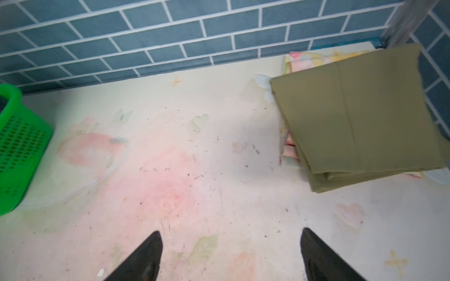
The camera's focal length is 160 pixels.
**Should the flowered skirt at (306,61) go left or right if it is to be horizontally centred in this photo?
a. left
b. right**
a

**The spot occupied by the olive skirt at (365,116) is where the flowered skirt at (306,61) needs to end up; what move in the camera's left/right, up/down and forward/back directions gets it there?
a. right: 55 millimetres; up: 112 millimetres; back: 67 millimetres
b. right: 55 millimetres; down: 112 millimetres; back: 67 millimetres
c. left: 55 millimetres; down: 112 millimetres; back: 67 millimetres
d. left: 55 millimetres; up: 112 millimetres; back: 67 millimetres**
b

